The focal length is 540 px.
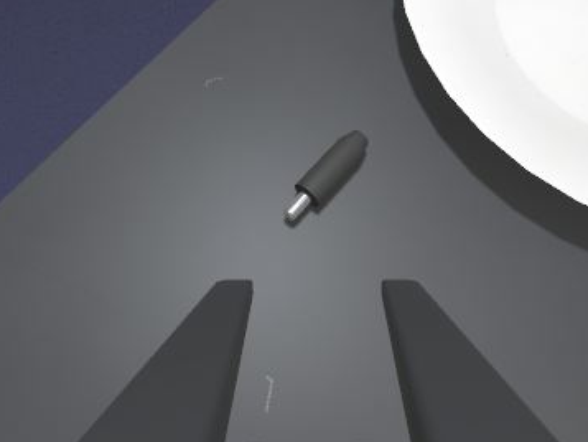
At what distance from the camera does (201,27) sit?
0.238 metres

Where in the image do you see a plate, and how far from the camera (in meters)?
[585, 35], 0.239 meters

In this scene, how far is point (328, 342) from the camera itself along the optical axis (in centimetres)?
19.4

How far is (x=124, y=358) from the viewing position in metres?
0.189

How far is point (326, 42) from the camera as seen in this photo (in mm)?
238

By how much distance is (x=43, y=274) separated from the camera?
19.8 cm

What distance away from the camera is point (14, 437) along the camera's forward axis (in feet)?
0.591

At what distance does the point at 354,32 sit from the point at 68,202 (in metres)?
0.141

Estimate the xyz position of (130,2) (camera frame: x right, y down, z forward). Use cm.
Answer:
(-40.1, -53.8, 132.2)

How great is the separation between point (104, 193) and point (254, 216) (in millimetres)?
58

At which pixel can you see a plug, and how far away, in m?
(328, 172), 0.203 m

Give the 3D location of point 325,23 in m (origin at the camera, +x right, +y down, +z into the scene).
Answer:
(0.014, -0.089, 0.241)

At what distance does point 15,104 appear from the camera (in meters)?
1.214

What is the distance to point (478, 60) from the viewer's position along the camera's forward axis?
0.222m
